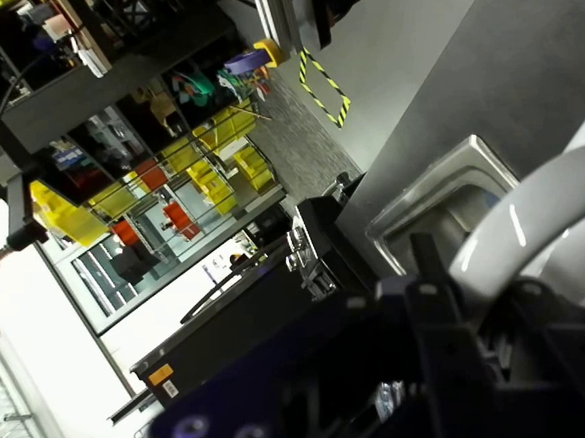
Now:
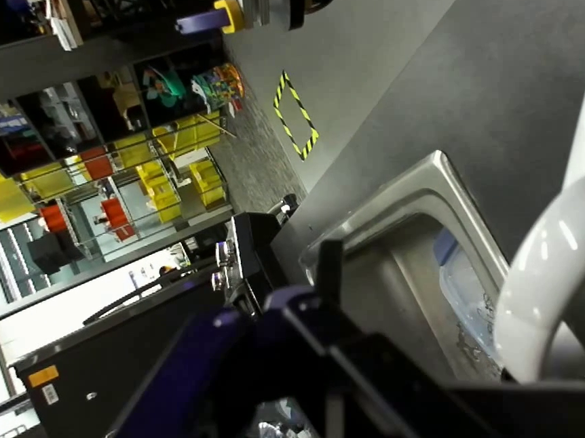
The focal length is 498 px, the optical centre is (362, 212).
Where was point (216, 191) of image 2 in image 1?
[264, 174]
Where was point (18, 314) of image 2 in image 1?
[118, 324]
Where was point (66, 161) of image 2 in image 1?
[124, 179]
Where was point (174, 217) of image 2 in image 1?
[231, 207]
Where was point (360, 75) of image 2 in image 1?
[377, 35]
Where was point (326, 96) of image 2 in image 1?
[348, 63]
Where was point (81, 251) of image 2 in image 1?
[157, 257]
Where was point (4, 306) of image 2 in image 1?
[104, 320]
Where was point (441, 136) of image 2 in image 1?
[473, 122]
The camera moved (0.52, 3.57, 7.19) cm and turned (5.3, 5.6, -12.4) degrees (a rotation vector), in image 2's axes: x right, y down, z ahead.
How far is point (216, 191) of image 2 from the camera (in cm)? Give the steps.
In image 1: (264, 174)
Lens distortion: small
Corrected for the turn = (264, 174) rotated by (-5.3, -5.6, 12.4) degrees = (219, 194)
Parallax in x = 219 - 216 = 3 px, too small to triangulate
Depth by eye ≈ 561.8 cm
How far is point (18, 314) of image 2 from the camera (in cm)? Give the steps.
In image 1: (118, 324)
Lens distortion: small
Corrected for the turn = (118, 324) rotated by (-5.3, -5.6, 12.4) degrees = (23, 316)
Parallax in x = 23 - 18 = 5 px, too small to triangulate
Depth by eye ≈ 519.8 cm
